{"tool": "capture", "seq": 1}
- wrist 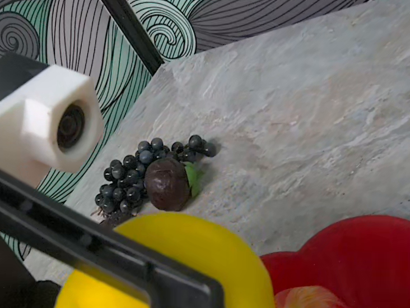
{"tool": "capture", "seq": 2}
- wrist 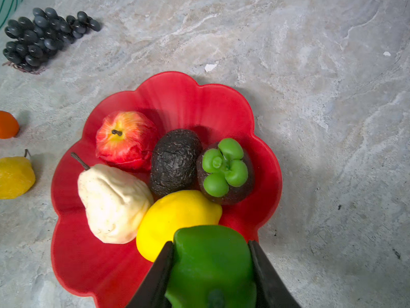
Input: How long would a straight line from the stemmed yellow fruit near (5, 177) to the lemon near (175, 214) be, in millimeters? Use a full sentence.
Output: The distance separating the stemmed yellow fruit near (5, 177) and the lemon near (175, 214) is roughly 253 mm.
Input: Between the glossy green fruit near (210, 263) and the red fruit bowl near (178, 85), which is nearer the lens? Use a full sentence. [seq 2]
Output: Of the glossy green fruit near (210, 263) and the red fruit bowl near (178, 85), the one nearer the lens is the glossy green fruit.
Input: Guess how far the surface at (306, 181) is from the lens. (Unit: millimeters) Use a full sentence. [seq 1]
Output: Seen from the camera, the surface at (306, 181) lies at a depth of 403 mm.
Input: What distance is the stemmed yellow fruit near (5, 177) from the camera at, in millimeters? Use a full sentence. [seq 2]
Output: In camera coordinates, the stemmed yellow fruit near (5, 177) has a depth of 240 mm.
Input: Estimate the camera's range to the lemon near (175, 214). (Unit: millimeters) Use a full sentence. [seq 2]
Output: The estimated depth of the lemon near (175, 214) from the camera is 160 mm.
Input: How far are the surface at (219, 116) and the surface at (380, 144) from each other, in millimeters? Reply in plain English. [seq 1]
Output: Straight-line distance, the surface at (219, 116) to the surface at (380, 144): 240 mm.
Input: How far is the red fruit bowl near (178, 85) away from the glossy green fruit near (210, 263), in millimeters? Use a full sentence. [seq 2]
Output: The actual distance between the red fruit bowl near (178, 85) and the glossy green fruit near (210, 263) is close to 199 mm.
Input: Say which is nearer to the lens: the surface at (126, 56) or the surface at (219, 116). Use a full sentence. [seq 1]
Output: From the camera's viewpoint, the closer of the surface at (126, 56) and the surface at (219, 116) is the surface at (219, 116).
